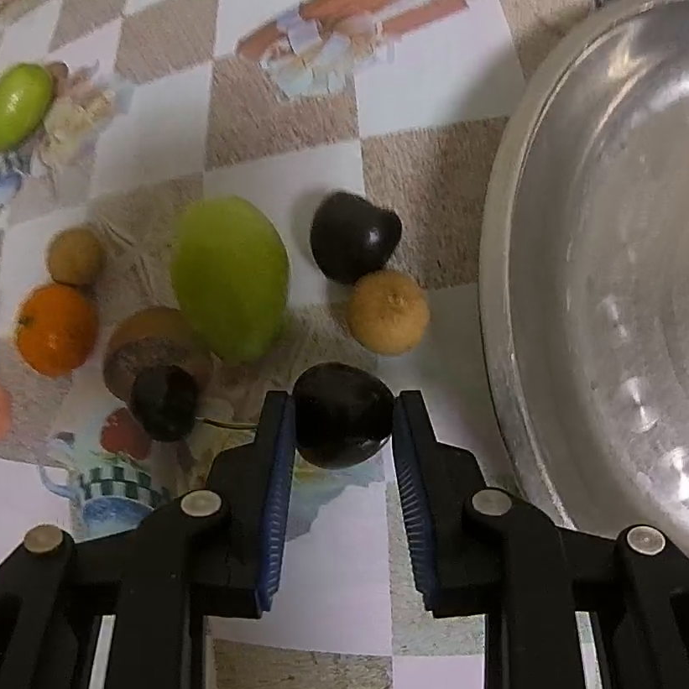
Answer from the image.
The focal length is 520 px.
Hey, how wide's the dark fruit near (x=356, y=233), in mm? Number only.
27
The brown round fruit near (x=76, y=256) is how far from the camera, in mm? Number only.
193
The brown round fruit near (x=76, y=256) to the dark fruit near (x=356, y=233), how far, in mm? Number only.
119
